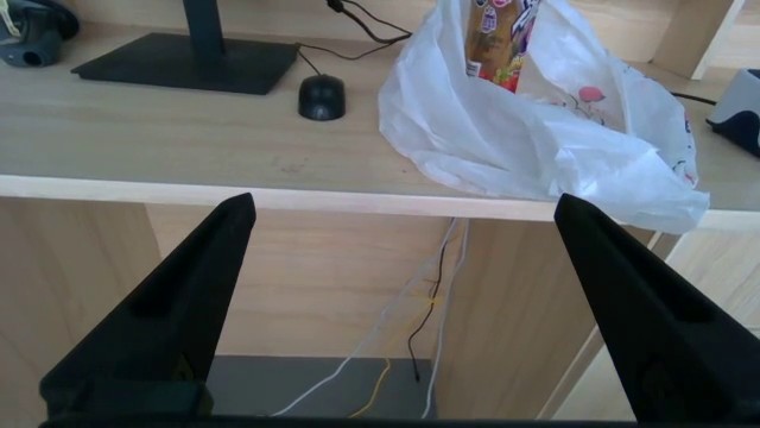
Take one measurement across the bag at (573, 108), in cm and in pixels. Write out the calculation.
True span ~ 28.6 cm
Opposite edges: (392, 71), (691, 132)
Span in the image = sqrt((691 - 392)**2 + (132 - 71)**2) = 305 px
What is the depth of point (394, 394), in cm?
113.7
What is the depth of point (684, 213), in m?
0.23
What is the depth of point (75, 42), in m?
0.56
